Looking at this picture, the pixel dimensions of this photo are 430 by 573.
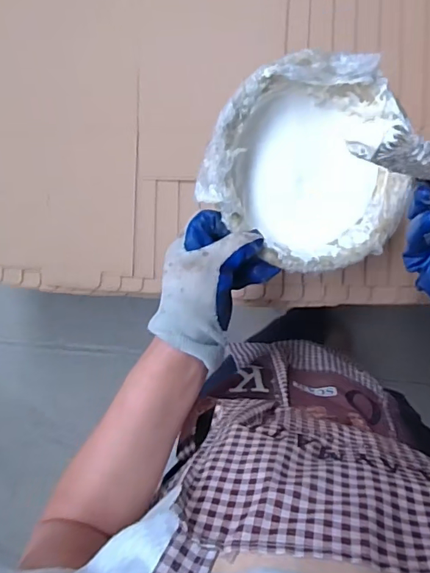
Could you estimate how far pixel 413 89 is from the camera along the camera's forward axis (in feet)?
1.882

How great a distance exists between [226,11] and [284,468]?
0.543 meters

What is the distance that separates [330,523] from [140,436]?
7.77 inches

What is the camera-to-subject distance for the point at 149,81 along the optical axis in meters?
0.612

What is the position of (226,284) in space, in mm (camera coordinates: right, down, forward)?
(9, -1, 396)

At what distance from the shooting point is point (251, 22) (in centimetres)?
58.2

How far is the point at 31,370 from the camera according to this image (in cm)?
158.4

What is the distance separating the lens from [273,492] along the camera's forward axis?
0.915 ft

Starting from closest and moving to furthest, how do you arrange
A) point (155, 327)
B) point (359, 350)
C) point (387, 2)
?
point (155, 327) → point (387, 2) → point (359, 350)

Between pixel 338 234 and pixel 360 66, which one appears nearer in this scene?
pixel 360 66

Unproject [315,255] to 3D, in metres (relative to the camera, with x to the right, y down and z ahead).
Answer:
(0.096, -0.030, 0.456)

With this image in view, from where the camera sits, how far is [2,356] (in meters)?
1.590

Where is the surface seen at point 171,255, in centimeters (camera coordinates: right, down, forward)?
(-3.9, -2.8, 41.3)

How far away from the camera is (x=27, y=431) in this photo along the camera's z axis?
1.636 meters

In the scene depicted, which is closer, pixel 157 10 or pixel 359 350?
pixel 157 10

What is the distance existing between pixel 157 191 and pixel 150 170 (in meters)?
0.030

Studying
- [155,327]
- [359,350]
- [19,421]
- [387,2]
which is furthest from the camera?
[19,421]

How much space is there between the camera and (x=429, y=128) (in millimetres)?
573

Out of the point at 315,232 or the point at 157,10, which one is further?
the point at 157,10

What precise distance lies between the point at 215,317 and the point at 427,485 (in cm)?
18.8

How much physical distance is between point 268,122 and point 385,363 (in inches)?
41.89

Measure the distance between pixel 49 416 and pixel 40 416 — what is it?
2.8 cm

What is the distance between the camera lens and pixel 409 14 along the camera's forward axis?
22.28 inches
